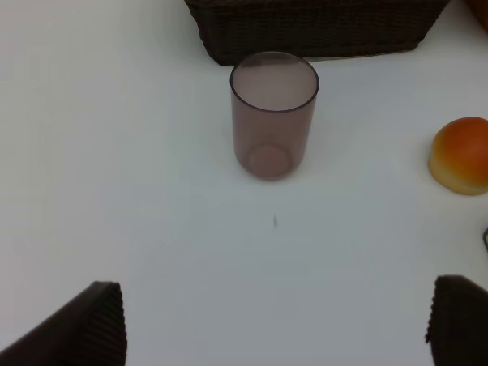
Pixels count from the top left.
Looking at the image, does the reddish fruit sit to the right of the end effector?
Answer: Yes
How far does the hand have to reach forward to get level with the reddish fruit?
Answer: About 27.4cm
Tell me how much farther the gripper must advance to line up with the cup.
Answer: About 23.9cm
